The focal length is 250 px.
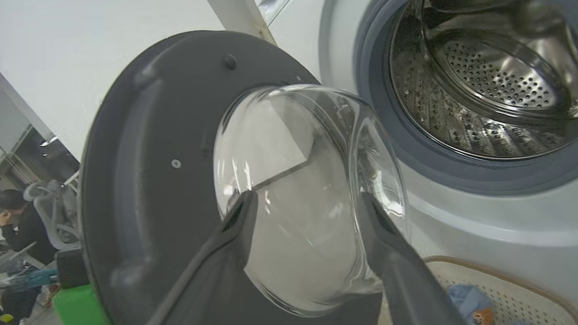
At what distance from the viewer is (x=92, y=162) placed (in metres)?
0.17

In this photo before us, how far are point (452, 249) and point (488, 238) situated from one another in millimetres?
94

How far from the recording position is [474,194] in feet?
1.27

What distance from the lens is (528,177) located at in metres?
0.31

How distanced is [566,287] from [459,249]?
0.15 metres

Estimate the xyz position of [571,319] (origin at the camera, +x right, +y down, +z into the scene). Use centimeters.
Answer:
(40.6, 22.7, 33.1)

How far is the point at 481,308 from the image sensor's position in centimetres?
41.7

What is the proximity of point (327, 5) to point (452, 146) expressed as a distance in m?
0.29

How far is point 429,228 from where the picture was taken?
1.654 feet

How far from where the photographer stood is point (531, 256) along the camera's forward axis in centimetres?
35.6

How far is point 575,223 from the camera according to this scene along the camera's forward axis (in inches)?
11.06

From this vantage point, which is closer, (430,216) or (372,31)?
(372,31)

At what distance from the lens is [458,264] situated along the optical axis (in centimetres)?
48.4

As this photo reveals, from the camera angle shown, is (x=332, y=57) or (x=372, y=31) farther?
(x=332, y=57)

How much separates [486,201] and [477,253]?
0.403ft

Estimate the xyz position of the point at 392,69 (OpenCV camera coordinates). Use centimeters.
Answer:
(17.1, -15.4, 41.3)

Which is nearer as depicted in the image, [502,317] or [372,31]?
[372,31]

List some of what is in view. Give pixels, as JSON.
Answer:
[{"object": "seated person", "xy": [19, 224]}, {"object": "bowl", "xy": [305, 193]}]
